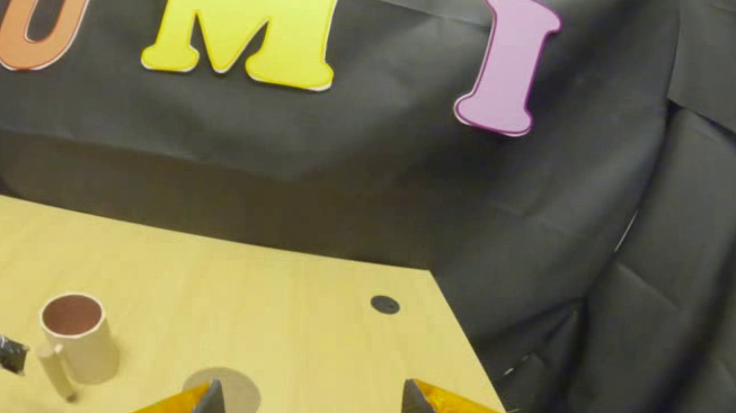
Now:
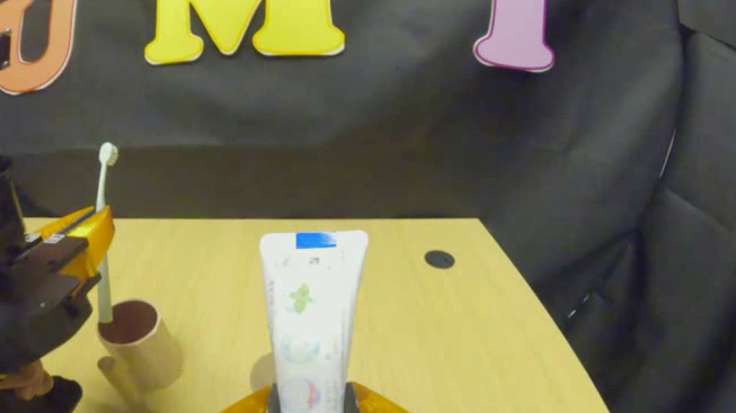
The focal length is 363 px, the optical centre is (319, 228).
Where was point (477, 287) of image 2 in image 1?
[416, 335]
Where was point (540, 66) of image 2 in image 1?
[516, 131]
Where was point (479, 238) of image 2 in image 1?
[427, 288]
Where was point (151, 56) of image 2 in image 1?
[147, 60]
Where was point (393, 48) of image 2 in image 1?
[378, 93]
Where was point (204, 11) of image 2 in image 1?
[207, 26]
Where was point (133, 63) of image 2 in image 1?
[129, 63]
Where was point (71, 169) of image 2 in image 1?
[47, 155]
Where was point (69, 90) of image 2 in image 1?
[63, 77]
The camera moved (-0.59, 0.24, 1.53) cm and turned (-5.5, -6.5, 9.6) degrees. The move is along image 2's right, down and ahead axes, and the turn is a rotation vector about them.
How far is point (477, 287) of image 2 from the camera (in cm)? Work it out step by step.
Same point in image 1: (416, 335)
Lens distortion: too large to triangulate
Estimated depth: about 52.5 cm
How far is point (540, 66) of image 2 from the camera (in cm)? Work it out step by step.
Same point in image 1: (516, 131)
Lens distortion: too large to triangulate
Estimated depth: about 48.5 cm
